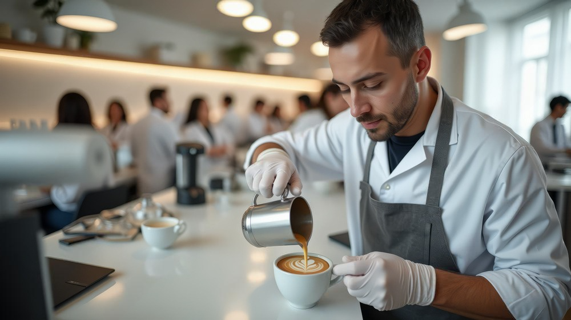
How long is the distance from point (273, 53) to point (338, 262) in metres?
4.55

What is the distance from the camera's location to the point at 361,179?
4.75 ft

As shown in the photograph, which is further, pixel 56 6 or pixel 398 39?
pixel 56 6

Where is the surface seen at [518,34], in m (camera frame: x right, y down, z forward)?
(2.51, -1.36, 3.63)

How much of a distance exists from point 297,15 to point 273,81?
327 cm

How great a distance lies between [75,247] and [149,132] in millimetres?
2602

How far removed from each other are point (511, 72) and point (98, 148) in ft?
14.0

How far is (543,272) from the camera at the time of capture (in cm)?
100

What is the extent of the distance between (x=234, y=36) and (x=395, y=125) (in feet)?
21.8

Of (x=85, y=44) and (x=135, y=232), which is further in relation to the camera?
(x=85, y=44)

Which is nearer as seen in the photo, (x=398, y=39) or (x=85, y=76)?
(x=398, y=39)

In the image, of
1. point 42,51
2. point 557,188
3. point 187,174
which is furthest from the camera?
point 42,51

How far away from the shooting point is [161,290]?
103cm

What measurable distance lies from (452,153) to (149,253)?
1.17 m

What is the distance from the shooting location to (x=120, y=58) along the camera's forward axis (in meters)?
4.36

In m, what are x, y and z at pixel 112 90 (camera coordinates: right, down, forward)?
(-2.45, -0.99, 4.76)

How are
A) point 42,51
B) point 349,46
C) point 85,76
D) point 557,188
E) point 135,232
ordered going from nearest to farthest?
point 349,46, point 135,232, point 557,188, point 42,51, point 85,76

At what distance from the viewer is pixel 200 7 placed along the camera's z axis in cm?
511

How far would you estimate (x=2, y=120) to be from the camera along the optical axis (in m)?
3.24

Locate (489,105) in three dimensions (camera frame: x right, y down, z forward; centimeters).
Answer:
(246, -66, 407)

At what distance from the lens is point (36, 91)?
3.61 m

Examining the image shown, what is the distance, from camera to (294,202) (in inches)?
40.2

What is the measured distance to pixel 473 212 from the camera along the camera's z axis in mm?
1083
